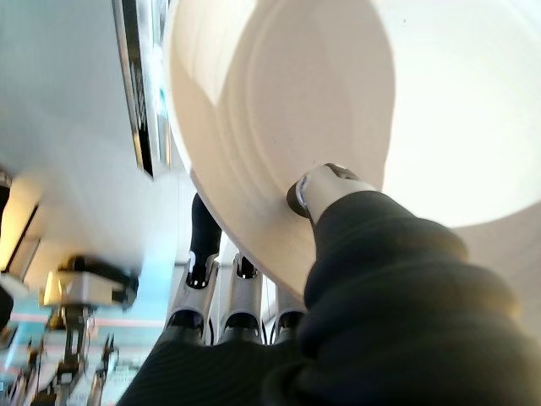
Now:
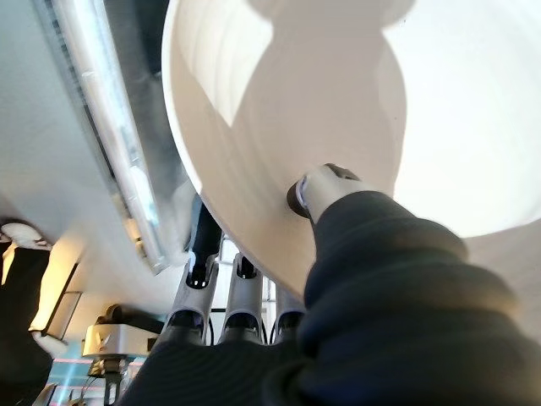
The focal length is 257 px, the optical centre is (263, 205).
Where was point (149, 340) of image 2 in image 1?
[113, 291]
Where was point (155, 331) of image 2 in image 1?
[119, 280]
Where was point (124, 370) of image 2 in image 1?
[87, 320]
